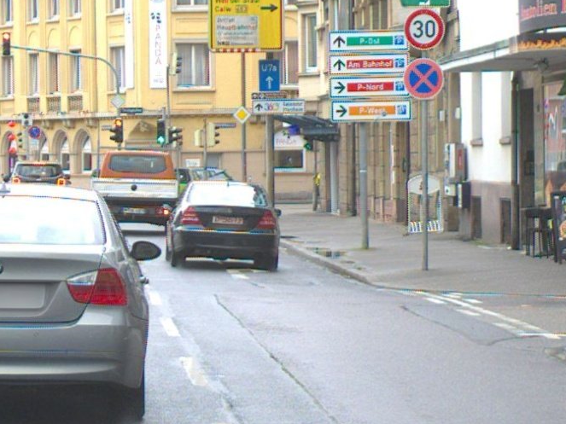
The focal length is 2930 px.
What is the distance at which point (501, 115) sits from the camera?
185 feet

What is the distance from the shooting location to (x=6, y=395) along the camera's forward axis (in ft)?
54.7

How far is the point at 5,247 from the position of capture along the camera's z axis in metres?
16.4

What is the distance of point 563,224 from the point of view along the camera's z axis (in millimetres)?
45605

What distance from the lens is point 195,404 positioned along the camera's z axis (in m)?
18.6

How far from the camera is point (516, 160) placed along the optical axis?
53770mm

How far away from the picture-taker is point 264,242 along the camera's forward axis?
45.1 meters

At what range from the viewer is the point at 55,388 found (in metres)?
16.2
